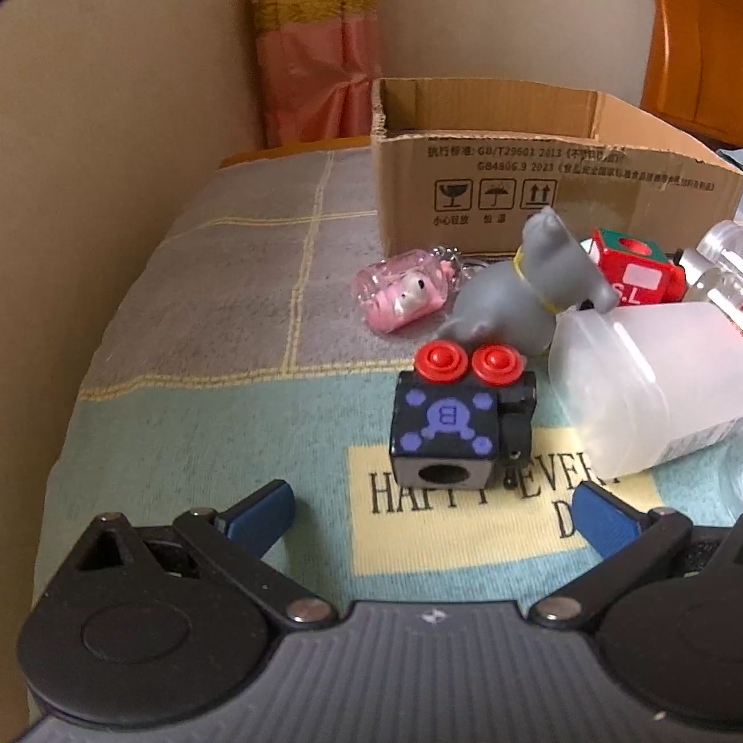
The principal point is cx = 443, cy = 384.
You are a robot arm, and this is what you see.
**Report x, y, z in m for the black-and-red toy, relative to the camera, with axes x forward, y left, z up.**
(0.144, -0.009, -0.010)

**Using the camera axes x forward, y left, z up, what are the x, y, z coordinates of the white bottle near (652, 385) in m?**
(0.133, -0.075, -0.001)

**With the camera at the origin and axes x forward, y left, z up, what are the coordinates of the pink keychain in m?**
(0.197, 0.017, 0.044)

